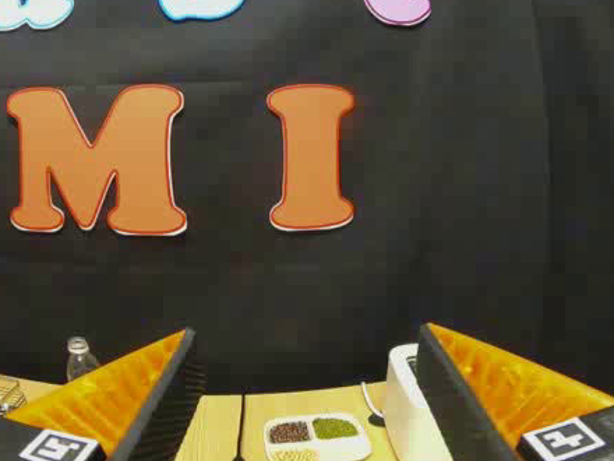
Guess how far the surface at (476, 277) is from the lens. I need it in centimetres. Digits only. 87.0
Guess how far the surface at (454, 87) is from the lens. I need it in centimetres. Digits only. 80.2
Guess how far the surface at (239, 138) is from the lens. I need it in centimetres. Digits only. 75.9
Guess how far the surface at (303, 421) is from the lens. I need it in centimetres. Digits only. 65.9
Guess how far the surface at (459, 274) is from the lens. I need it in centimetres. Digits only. 86.7
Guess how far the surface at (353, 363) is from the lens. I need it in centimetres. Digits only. 88.1
